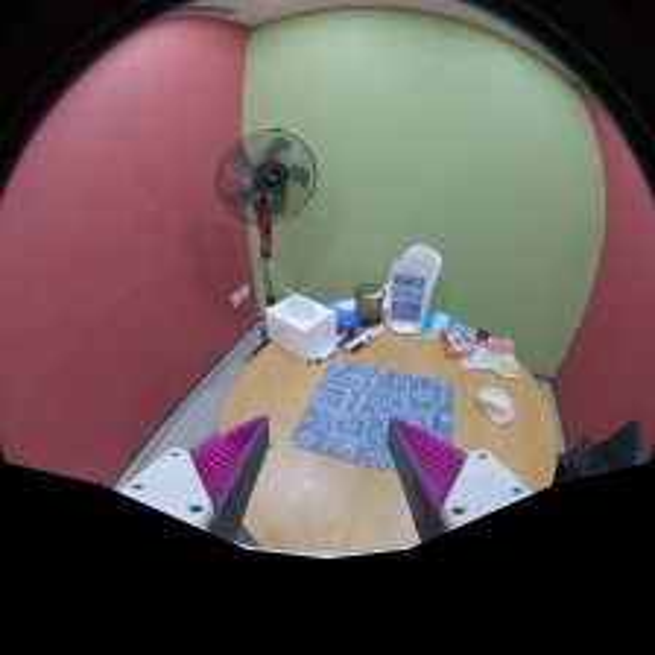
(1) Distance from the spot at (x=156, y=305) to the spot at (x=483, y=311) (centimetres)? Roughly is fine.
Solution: 183
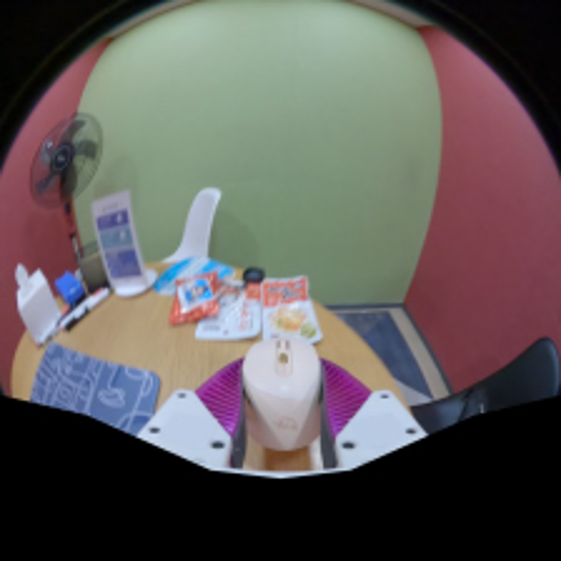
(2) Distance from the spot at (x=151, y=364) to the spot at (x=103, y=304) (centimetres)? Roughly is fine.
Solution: 21
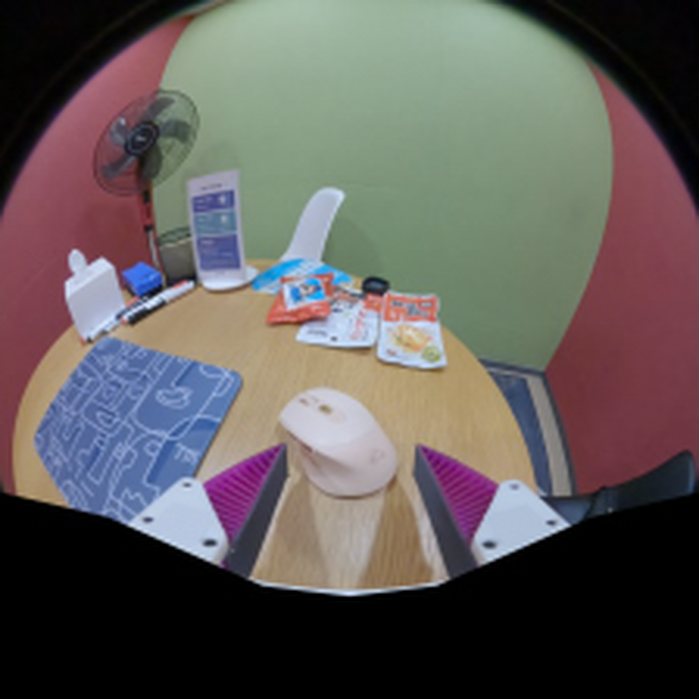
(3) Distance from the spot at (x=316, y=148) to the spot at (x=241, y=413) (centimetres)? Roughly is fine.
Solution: 108
